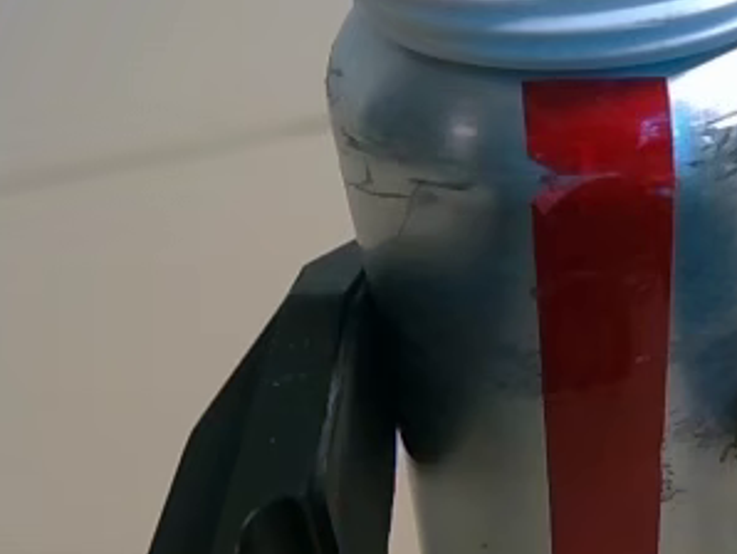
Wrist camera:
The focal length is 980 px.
Q1. Straight-line distance, point (715, 70) to point (567, 436)?
(1) 8 centimetres (2) 4 centimetres
A1. 2

Q2. For this image, determine the depth of point (715, 70).
(1) 12 centimetres (2) 8 centimetres (3) 3 centimetres (4) 5 centimetres
A2. 2

Q3. How far would I have to move to get from point (473, 58) to point (612, 434) in a straight line?
(1) 2 centimetres (2) 4 centimetres
A3. 2

Q4. Say the depth of point (300, 545).
(1) 8 centimetres (2) 6 centimetres
A4. 1

